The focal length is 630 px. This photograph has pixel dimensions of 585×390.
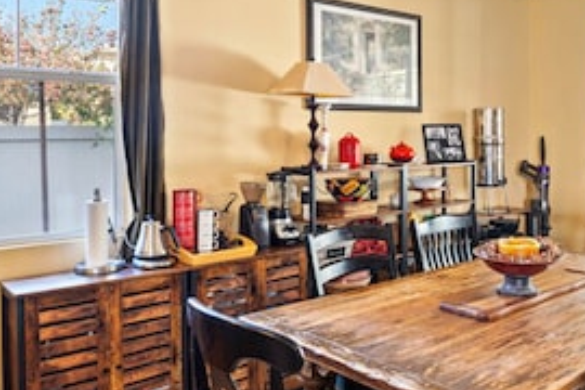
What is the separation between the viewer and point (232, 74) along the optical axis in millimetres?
3544

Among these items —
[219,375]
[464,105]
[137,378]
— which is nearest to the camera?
[219,375]

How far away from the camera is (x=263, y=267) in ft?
10.7

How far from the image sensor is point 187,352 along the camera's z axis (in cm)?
306

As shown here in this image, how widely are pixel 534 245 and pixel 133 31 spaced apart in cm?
209

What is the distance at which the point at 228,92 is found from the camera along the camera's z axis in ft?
11.6

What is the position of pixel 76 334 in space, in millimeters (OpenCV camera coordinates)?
(-833, 547, 2797)

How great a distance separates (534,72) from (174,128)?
3346 mm

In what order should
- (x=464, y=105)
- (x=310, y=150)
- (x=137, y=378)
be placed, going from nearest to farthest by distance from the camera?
1. (x=137, y=378)
2. (x=310, y=150)
3. (x=464, y=105)

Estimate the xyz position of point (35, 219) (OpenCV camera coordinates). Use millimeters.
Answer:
(-1132, 95, 3148)

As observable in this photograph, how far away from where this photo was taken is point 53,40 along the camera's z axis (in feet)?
10.2

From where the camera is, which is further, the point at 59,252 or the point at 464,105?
the point at 464,105

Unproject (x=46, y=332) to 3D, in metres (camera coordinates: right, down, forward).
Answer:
(-0.92, 0.52, 2.73)

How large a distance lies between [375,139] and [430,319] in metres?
2.27

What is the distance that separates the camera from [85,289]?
2797 mm

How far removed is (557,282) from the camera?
2473 millimetres

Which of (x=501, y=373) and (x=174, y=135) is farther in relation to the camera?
(x=174, y=135)

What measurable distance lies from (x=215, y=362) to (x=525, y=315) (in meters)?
1.09

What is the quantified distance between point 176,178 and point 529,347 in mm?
2111

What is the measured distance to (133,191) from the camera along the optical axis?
10.4ft

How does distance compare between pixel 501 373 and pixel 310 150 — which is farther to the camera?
pixel 310 150

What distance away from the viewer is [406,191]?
4006 mm

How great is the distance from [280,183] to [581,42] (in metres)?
2.91
